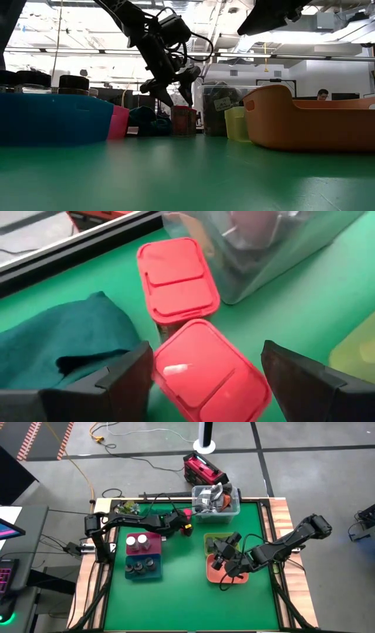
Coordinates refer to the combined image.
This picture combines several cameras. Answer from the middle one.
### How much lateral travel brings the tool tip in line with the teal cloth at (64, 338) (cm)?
Left by 10.6 cm.

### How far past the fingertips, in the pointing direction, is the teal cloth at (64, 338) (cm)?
About 3.5 cm.

